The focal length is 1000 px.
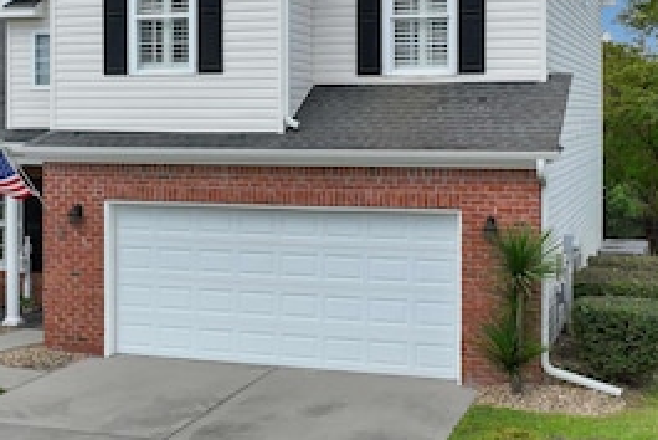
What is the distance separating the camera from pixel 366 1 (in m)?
12.8

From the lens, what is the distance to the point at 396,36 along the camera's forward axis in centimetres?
1289

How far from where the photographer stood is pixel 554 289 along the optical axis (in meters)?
12.5

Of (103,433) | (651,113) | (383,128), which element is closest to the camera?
(103,433)

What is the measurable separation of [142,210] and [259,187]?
5.55 feet

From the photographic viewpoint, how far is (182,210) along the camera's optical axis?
41.3 ft

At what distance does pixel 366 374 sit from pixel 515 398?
70.9 inches

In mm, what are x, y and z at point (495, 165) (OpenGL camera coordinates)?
(1804, 606, -11161)

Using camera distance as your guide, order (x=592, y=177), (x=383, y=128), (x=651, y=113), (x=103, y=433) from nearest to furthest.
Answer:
1. (x=103, y=433)
2. (x=383, y=128)
3. (x=592, y=177)
4. (x=651, y=113)

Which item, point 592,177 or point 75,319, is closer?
point 75,319

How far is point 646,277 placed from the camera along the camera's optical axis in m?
13.9

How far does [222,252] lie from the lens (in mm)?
12466

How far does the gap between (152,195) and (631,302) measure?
5819 millimetres

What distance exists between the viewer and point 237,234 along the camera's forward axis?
1237 cm

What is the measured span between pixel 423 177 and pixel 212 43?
123 inches

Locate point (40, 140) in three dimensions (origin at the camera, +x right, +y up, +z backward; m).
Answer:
(-3.77, 1.04, -12.82)

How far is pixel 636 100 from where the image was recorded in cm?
2783

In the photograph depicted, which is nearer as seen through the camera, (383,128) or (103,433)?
(103,433)

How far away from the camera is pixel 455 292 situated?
11.6 metres

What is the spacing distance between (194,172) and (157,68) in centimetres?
148

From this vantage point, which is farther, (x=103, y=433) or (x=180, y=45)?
(x=180, y=45)

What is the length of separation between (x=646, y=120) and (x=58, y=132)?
65.1 feet

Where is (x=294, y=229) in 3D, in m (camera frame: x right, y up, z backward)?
(-0.43, -0.11, -12.13)
